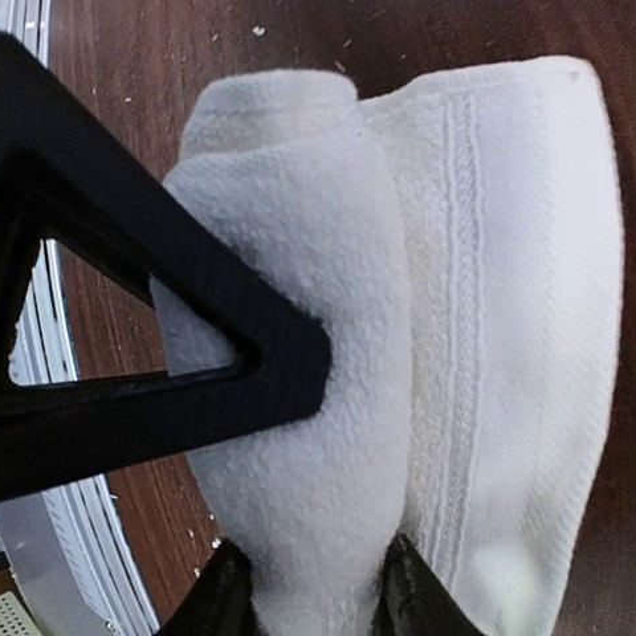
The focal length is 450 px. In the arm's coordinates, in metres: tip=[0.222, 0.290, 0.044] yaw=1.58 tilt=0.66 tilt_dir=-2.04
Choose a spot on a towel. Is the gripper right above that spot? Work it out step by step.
Towel: at (447, 204)
Going straight down, the gripper lands at: (314, 555)
Error right in the image ≈ 0.021 m
Error up in the image ≈ 0.076 m
Image right, in the arm's axes = (cos(yaw), sin(yaw)) = (cos(1.58), sin(1.58)) = (-0.009, 1.000)
Image up, in the arm's axes = (-sin(yaw), cos(yaw)) = (-1.000, -0.009)
Move = error right · image right + error up · image up = 0.021 · (-0.009, 1.000) + 0.076 · (-1.000, -0.009) = (-0.076, 0.020) m
Goal = tip + move = (0.222, 0.290) + (-0.076, 0.020) = (0.146, 0.310) m
Length of the move = √((-0.076)² + 0.020²) = 0.079 m
Lined up (within 0.02 m)? 0.079 ≥ 0.02, so no
